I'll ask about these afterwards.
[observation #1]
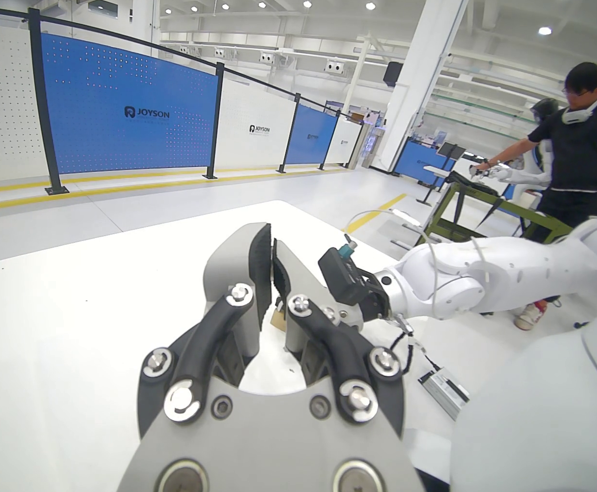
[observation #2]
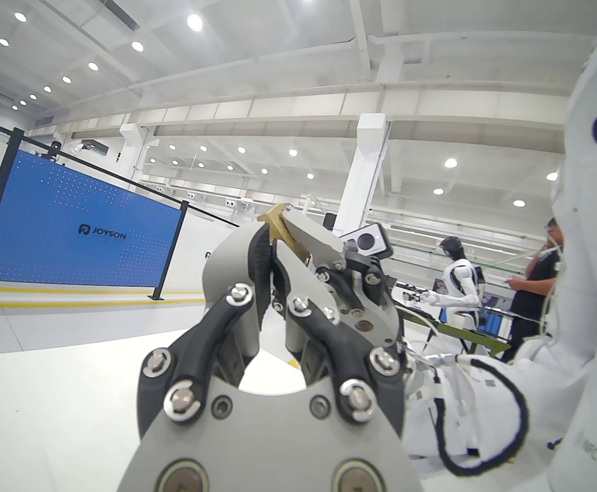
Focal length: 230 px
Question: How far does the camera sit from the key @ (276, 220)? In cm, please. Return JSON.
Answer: {"answer_cm": 17.2}

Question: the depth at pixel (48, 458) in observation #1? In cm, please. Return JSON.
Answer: {"answer_cm": 16.3}

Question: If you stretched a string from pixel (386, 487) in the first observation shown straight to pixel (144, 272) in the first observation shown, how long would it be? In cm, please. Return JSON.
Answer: {"answer_cm": 45.9}

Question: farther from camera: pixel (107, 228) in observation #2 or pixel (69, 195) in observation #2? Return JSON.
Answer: {"answer": "pixel (107, 228) in observation #2"}

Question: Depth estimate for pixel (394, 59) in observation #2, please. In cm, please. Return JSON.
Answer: {"answer_cm": 404.8}

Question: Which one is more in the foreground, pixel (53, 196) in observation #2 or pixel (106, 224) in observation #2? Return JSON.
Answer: {"answer": "pixel (53, 196) in observation #2"}

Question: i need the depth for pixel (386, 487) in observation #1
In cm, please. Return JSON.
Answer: {"answer_cm": 5.1}

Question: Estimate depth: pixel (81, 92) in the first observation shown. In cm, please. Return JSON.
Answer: {"answer_cm": 144.3}

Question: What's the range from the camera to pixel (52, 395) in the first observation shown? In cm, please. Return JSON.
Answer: {"answer_cm": 20.4}

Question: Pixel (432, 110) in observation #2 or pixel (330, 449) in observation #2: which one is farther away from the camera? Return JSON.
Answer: {"answer": "pixel (432, 110) in observation #2"}

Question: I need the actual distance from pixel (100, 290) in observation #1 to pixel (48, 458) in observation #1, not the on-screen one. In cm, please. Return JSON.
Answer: {"answer_cm": 22.9}

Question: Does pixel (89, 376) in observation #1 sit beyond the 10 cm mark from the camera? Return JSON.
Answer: {"answer": true}

